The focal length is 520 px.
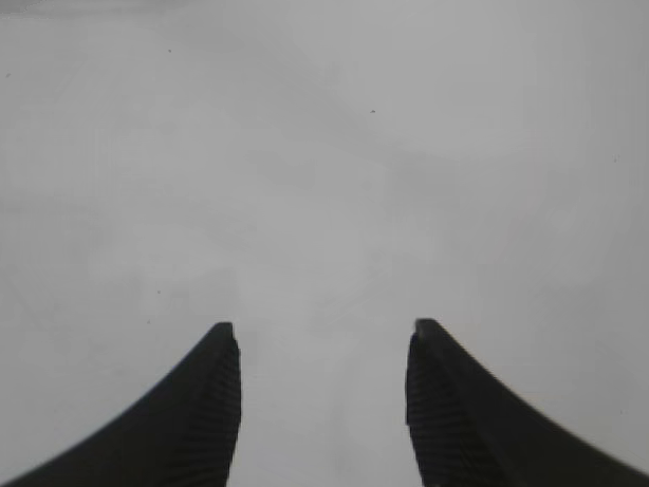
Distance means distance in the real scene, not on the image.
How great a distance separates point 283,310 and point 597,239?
0.179 meters

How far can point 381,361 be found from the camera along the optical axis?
0.294 m

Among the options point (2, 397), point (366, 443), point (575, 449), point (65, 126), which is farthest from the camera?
point (366, 443)

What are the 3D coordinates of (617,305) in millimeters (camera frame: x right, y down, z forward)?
(171, 36, 305)

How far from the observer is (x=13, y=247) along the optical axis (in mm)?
251

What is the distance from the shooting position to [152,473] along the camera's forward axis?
65mm

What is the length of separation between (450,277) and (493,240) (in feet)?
0.100

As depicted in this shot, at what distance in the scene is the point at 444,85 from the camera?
10.22 inches

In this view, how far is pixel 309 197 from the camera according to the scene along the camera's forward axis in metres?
0.264

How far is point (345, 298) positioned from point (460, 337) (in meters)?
0.072

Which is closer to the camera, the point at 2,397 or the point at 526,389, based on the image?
the point at 2,397

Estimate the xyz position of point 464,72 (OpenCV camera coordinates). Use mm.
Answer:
(70, -86, 259)

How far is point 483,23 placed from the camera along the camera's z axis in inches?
10.03

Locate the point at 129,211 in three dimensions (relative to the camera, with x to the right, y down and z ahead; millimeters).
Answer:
(-95, -16, 254)

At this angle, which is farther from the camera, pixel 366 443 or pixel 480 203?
pixel 366 443

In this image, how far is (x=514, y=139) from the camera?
271 mm

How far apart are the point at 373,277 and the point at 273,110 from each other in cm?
10.2

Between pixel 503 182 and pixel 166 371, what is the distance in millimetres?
205

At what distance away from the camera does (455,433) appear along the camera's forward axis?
8.6cm

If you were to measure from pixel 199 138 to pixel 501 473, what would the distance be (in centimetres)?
21.7

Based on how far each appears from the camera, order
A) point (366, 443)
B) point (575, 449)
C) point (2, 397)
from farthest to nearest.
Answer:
point (366, 443) → point (2, 397) → point (575, 449)

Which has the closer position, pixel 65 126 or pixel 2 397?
pixel 65 126

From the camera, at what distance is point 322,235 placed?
0.888 ft
